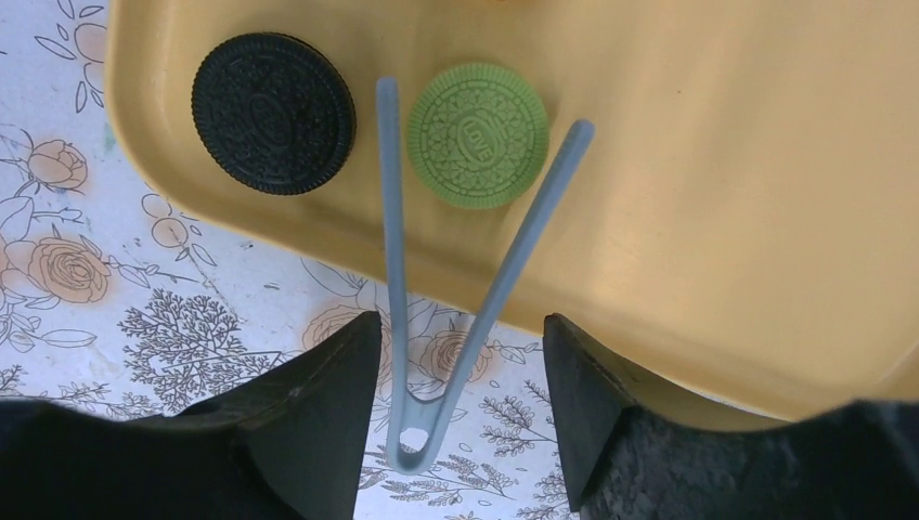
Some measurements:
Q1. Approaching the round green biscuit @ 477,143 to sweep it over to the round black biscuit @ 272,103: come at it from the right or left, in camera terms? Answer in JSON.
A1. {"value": "right"}

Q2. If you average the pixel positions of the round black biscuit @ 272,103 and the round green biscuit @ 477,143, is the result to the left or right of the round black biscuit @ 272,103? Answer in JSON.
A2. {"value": "right"}

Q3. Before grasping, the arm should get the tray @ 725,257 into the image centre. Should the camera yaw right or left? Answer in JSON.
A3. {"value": "right"}

